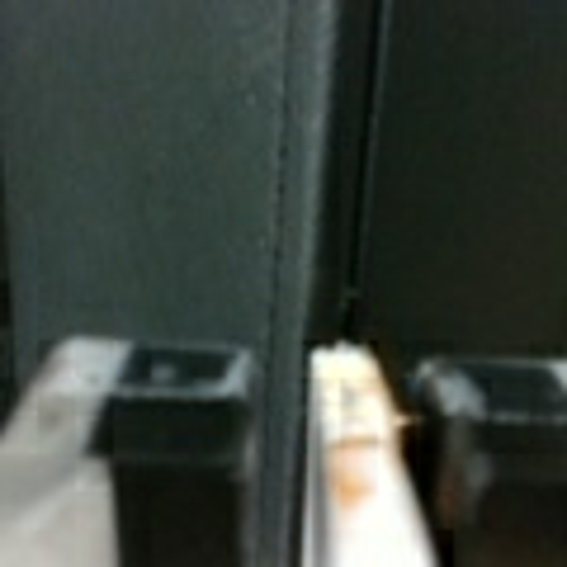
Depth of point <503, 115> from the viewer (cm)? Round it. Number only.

8

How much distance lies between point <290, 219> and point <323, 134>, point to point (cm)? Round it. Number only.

1

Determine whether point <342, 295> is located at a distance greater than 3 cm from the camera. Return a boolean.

True

